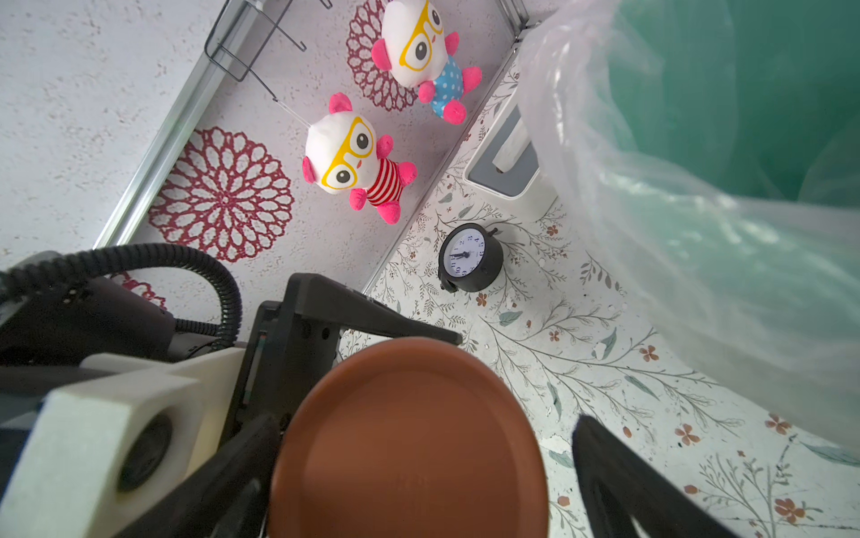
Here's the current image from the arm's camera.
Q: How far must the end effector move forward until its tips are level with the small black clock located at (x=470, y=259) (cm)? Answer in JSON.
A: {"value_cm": 31.5}
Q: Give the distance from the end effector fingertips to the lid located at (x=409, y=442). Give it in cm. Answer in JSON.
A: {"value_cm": 1.4}
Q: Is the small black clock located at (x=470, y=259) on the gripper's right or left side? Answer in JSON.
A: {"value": "right"}
